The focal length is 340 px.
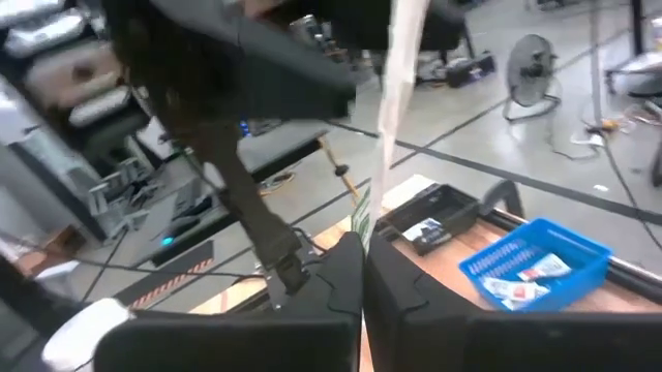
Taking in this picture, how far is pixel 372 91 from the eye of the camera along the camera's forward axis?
5567mm

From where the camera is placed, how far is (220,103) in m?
0.122

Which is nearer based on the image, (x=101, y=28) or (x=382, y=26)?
(x=101, y=28)

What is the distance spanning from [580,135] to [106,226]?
5.349 metres

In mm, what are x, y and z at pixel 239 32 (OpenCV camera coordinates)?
(-26, -45, 97)

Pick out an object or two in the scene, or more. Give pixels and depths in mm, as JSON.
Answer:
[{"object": "standing fan", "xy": [528, 62], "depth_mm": 2603}]

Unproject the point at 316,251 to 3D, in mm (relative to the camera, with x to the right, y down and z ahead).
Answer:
(-26, 137, 721)

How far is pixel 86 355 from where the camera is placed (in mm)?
449

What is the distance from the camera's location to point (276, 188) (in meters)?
3.731

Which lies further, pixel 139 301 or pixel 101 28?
pixel 139 301

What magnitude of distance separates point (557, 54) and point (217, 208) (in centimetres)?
384.4

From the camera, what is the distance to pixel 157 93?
0.121 metres

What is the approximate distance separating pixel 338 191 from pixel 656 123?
2.156m

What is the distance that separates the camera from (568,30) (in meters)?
3.861

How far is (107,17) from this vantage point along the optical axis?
10.7cm

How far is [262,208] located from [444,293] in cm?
51.6

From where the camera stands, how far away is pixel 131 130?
13.9cm

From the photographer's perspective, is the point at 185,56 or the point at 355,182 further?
the point at 355,182
